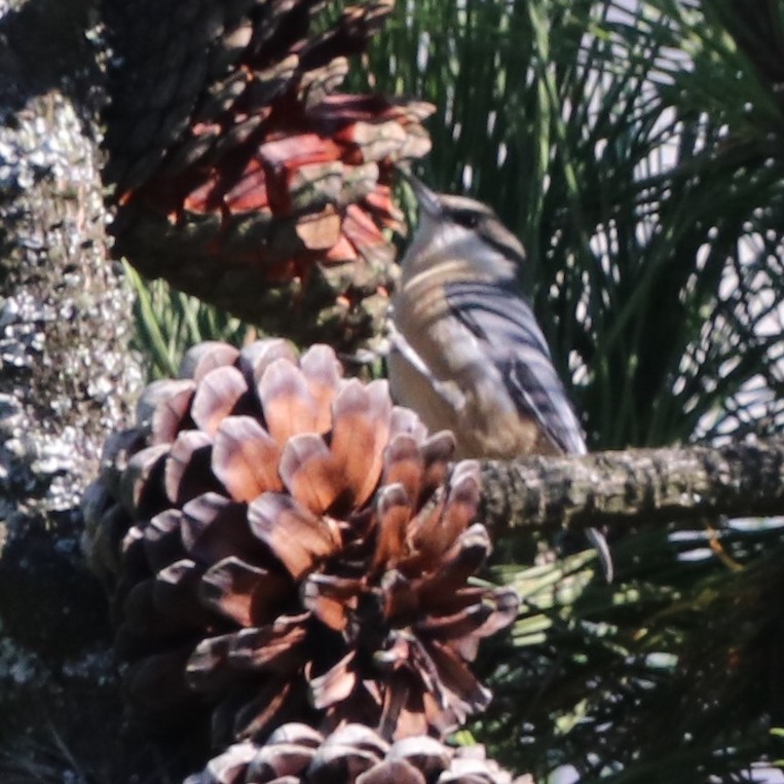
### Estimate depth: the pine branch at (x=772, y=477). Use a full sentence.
The estimated depth of the pine branch at (x=772, y=477) from the camera is 25.3 inches.

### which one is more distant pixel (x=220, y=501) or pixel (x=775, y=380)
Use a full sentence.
Ranking pixel (x=220, y=501) and pixel (x=775, y=380) by depth, the farther comes out as pixel (x=775, y=380).

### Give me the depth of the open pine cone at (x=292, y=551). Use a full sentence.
The camera depth at the open pine cone at (x=292, y=551) is 22.7 inches.

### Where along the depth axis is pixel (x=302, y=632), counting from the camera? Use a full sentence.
Seen from the camera, pixel (x=302, y=632) lies at a depth of 22.7 inches.

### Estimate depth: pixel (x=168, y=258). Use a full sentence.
From where the picture was taken, pixel (x=168, y=258) is about 25.4 inches away.

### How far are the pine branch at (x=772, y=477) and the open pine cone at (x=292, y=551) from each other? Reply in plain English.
Straight-line distance, the pine branch at (x=772, y=477) to the open pine cone at (x=292, y=551): 5.1 inches.

